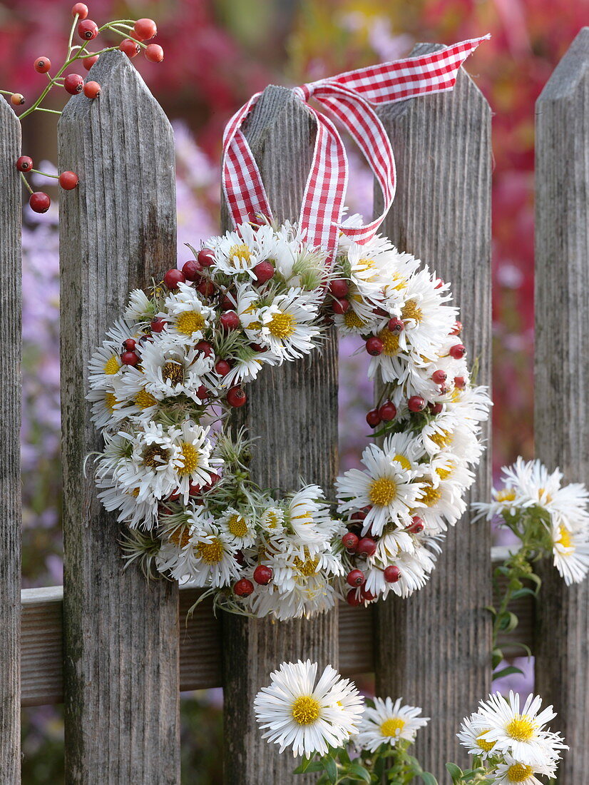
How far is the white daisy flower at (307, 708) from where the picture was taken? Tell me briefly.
Its depth is about 0.611 meters.
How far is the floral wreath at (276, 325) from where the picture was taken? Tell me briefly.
Its depth is about 0.625 meters.
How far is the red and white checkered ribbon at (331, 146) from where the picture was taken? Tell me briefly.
Its depth is about 0.679 meters.
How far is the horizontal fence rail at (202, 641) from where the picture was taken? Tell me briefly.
Its depth is about 0.692 meters.
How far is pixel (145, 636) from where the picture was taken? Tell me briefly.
Its depth is about 0.659 meters.
